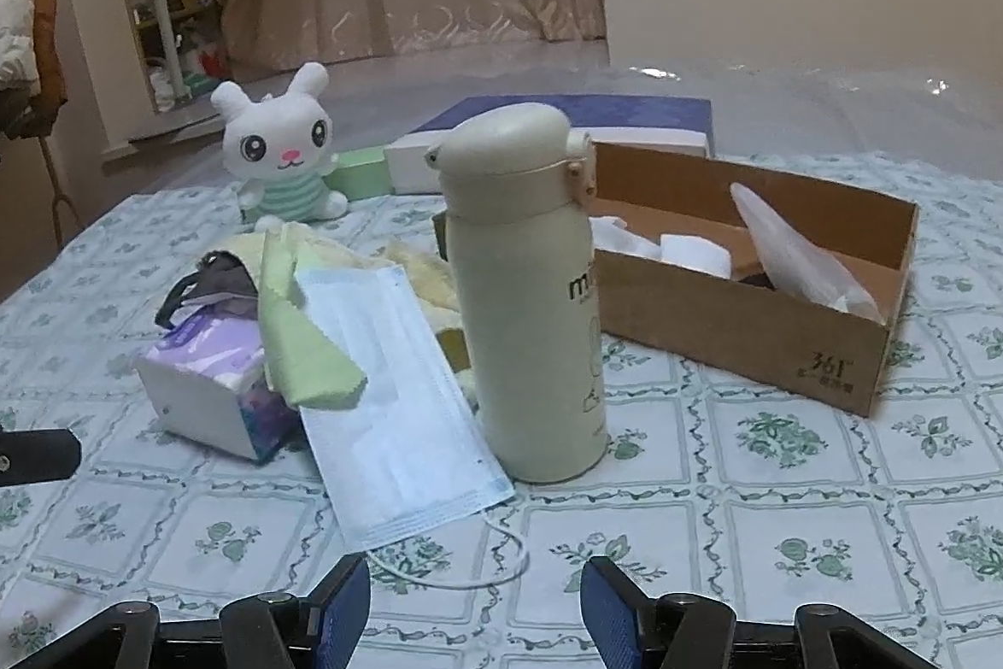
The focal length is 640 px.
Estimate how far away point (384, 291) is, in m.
0.384
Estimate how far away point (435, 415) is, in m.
0.344
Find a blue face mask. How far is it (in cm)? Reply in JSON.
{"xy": [407, 464], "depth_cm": 32.4}
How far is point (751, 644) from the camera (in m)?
0.083
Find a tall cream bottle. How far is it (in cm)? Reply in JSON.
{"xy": [517, 178], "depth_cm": 24.1}
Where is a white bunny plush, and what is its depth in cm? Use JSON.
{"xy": [274, 143], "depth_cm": 59.0}
